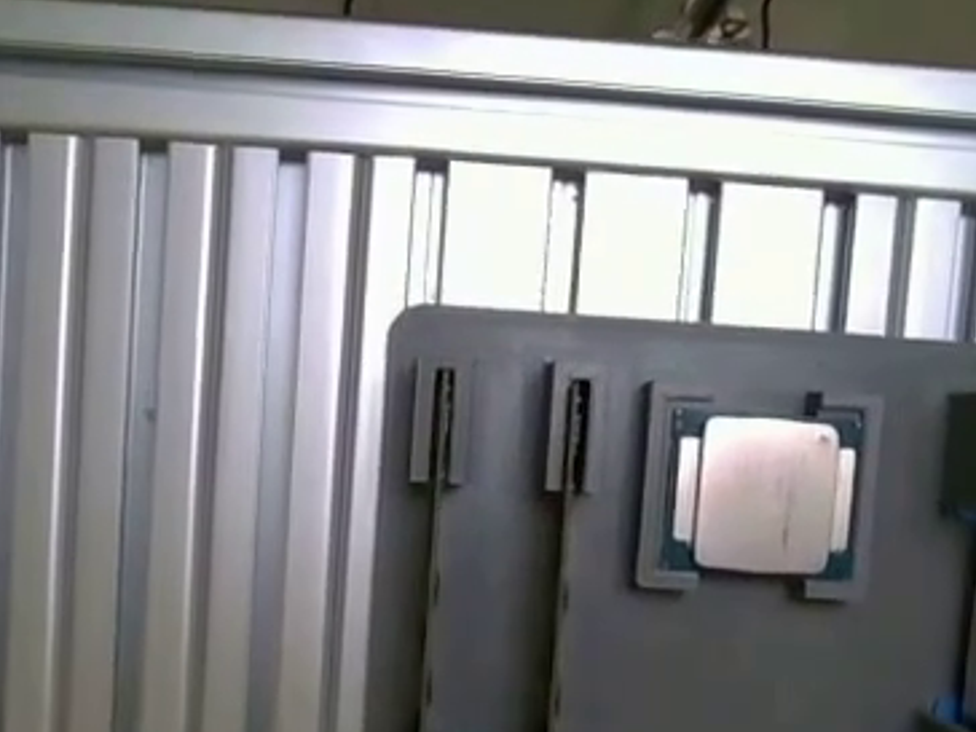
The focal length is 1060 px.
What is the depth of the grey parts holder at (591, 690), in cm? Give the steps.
True size ≈ 17.0 cm
Opposite edges: (374, 637), (954, 676)
Size in the image = sqrt((954 - 374)^2 + (676 - 637)^2) = 581 px
Depth = focal length * true size / size in the image = 1060 * 17.0 / 581 = 31.0 cm
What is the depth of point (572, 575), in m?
0.303
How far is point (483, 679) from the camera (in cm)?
30.6
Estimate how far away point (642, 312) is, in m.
0.308
